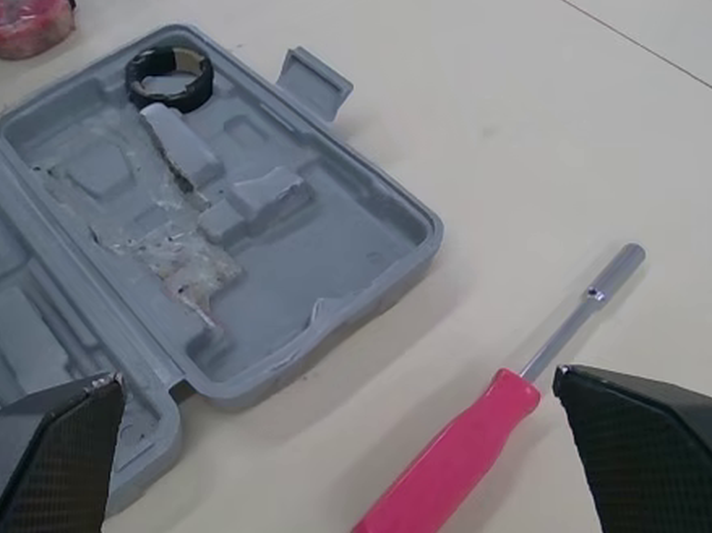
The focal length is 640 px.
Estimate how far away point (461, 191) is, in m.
0.29
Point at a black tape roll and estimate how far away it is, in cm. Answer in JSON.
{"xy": [166, 60], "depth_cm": 33.1}
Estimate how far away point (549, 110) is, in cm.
31.2
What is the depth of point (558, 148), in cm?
29.9
